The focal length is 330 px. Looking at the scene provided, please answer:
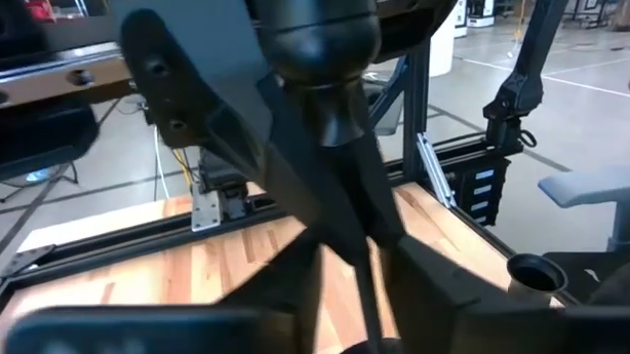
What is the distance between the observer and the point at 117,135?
3.685 m

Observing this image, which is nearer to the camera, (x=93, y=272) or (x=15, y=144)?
(x=15, y=144)

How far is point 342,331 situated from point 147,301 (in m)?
0.289

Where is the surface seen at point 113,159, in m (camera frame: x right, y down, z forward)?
(-1.897, -0.163, 3.145)

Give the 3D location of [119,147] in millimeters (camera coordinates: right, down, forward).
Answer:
(-1994, -303, 3410)

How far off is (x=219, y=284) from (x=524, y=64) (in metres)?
0.666

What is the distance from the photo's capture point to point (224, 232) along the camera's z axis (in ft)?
1.974

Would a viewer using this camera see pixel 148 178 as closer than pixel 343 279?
No

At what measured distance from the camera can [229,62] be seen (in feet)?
0.264

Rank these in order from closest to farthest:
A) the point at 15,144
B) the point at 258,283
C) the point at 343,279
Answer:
the point at 258,283 < the point at 15,144 < the point at 343,279

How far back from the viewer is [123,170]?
115.25 inches

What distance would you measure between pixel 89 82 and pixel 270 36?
0.203 ft

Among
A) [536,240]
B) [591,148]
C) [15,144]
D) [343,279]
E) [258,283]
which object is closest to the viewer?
[258,283]

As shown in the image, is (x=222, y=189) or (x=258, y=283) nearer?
(x=258, y=283)

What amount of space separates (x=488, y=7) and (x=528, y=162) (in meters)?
3.896

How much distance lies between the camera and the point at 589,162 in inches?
85.49

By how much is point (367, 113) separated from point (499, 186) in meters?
0.777

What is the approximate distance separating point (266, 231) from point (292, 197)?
0.523 metres

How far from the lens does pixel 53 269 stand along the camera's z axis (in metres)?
0.540

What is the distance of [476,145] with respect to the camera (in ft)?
2.459

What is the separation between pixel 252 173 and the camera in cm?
9.8

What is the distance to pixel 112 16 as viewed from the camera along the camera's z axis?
0.245 ft

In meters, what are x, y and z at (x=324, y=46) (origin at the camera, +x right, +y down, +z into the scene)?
(0.002, -0.027, 0.070)
